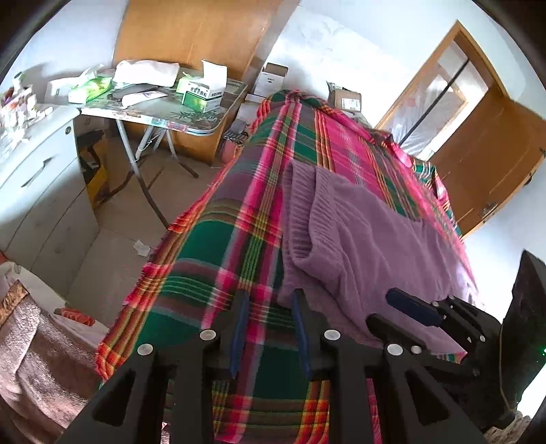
The distance from the camera to the folding table at column 191, row 120 comes out to four hundred thirty-five millimetres.
The distance between the lens and the surface at column 214, row 148 is one thousand ninety-one millimetres.
Out of the surface at column 203, row 80 and the surface at column 179, row 331, the one further from the camera is the surface at column 203, row 80.
Depth-wise, the surface at column 437, row 260 exceeds the surface at column 387, row 228 by forty-eight millimetres.
